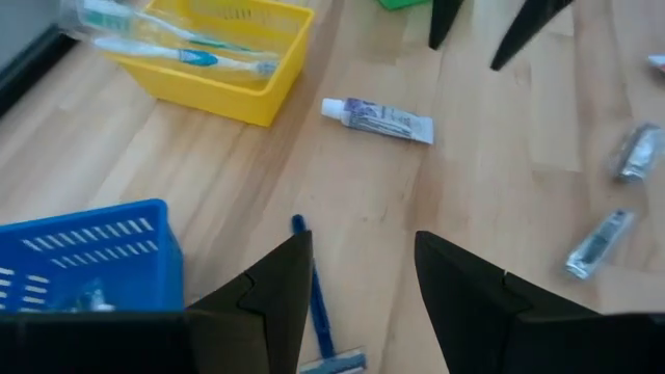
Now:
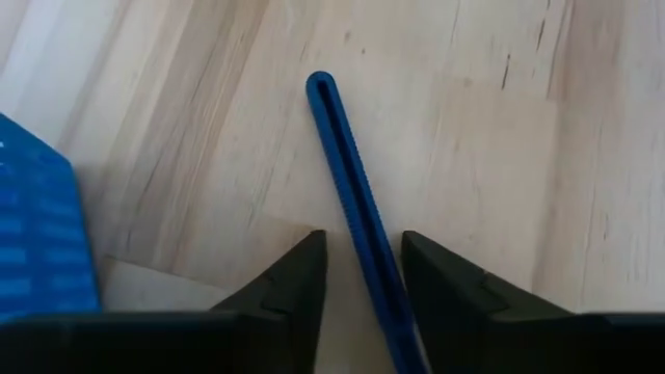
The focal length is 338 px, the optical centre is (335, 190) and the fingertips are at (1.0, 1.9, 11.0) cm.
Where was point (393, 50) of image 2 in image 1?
[332, 205]
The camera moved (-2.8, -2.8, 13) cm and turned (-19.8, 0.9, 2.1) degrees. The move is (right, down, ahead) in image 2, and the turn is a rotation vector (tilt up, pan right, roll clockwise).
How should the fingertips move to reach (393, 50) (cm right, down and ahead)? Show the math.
Match in image 1: (332, 205)
Lens distortion: small
Without the rotation = (332, 205) rotated by (19.8, -0.9, -2.1) degrees = (325, 85)
Parallax in x = 325 - 393 = -68 px
Pixels from centre = 325 - 335 = -10 px
Depth = (focal length * move right - pixels from centre * move ahead) / parallax = (338 * (-2.8) - (-10) * 13) / (-68) = (-946.4 - (-130)) / (-68) = -816.4 / (-68) = 12.0 cm
Right of the camera = (x - centre x) * depth / focal length = (393 - 335) * 12.0 / 338 = 2.1 cm
Down from the camera = (y - centre y) * depth / focal length = (50 - 190) * 12.0 / 338 = -5.0 cm
From the fingertips = (right, down, depth) - fingertips = (2.1, -5.0, 12.0) - (1.0, 1.9, 11.0) = (1.1, -6.9, 1.0) cm
If I closed now, would that point be between the fingertips? no
